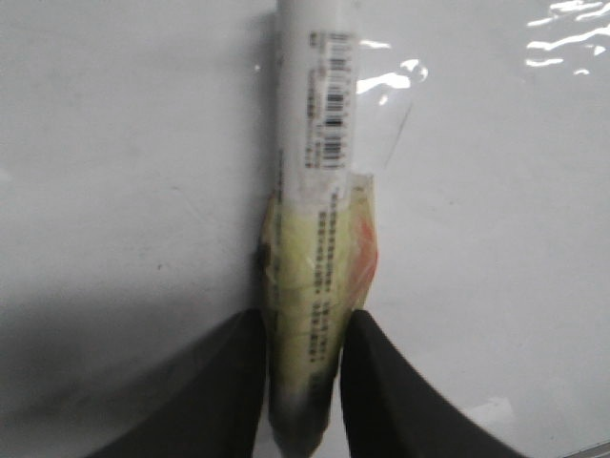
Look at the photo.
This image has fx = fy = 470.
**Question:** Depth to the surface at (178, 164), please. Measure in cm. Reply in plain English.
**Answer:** The distance from the camera to the surface at (178, 164) is 11.1 cm.

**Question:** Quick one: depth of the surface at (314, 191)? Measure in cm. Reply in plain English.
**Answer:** The surface at (314, 191) sits 9.2 cm from the camera.

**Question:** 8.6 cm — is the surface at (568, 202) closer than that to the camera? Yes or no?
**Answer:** no

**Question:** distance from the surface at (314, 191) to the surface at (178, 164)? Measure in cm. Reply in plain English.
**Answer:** Going straight from the surface at (314, 191) to the surface at (178, 164) covers 3.8 cm.

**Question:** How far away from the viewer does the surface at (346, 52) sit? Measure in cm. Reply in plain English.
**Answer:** The distance between the lens and the surface at (346, 52) is 8.7 cm.

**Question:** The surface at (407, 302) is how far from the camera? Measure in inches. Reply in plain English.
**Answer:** The depth of the surface at (407, 302) is 5.3 in.

